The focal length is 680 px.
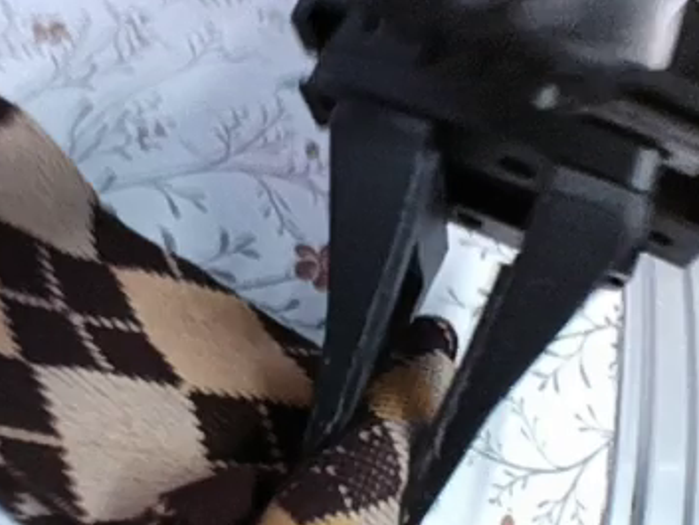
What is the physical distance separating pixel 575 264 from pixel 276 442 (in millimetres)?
79

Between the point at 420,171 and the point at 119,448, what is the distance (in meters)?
0.085

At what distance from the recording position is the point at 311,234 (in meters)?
0.207

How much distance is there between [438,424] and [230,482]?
43mm

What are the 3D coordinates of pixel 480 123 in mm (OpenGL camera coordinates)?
(25, 26, -124)

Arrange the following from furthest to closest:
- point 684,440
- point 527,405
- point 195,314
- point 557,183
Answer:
point 684,440, point 527,405, point 195,314, point 557,183

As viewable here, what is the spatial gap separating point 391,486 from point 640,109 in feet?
0.285

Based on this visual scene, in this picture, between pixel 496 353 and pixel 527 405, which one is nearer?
pixel 496 353

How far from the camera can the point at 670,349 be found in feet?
0.887

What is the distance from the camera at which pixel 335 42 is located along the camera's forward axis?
13.2 centimetres

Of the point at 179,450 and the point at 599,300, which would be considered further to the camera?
the point at 599,300

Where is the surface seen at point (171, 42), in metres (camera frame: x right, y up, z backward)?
(-0.062, 0.081, -0.231)

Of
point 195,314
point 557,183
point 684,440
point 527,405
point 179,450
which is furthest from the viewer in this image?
point 684,440

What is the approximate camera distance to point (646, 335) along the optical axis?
0.267 metres

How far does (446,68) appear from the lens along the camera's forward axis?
0.127 m

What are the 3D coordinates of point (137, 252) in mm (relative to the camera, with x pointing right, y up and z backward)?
(-54, 3, -168)

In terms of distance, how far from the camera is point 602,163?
0.390 feet

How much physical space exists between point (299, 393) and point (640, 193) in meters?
0.093

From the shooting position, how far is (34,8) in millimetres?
212

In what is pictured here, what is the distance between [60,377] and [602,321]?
0.203m

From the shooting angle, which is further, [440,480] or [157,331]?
[157,331]

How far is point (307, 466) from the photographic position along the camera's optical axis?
127mm

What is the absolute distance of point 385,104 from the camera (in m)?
0.129
